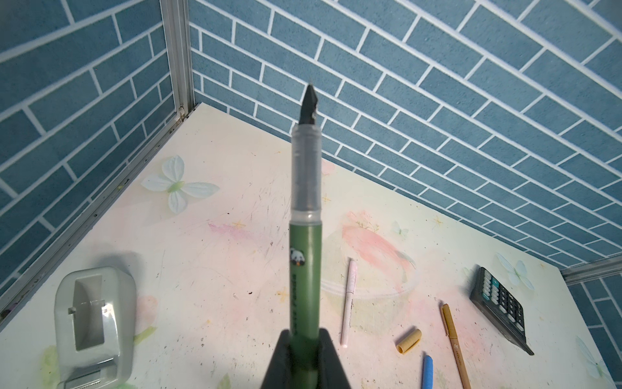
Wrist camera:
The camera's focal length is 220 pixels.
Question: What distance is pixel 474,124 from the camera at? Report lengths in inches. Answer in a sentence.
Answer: Pixel 474,124 lies at roughly 16.8 inches from the camera.

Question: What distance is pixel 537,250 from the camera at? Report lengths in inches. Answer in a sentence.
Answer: Pixel 537,250 lies at roughly 25.4 inches from the camera.

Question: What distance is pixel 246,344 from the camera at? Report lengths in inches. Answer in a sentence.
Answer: Pixel 246,344 lies at roughly 11.9 inches from the camera.

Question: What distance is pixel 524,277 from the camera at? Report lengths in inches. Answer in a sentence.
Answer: Pixel 524,277 lies at roughly 23.2 inches from the camera.

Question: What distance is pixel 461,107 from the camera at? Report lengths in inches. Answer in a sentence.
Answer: Pixel 461,107 lies at roughly 16.1 inches from the camera.

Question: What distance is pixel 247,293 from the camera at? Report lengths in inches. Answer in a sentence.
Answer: Pixel 247,293 lies at roughly 13.2 inches from the camera.

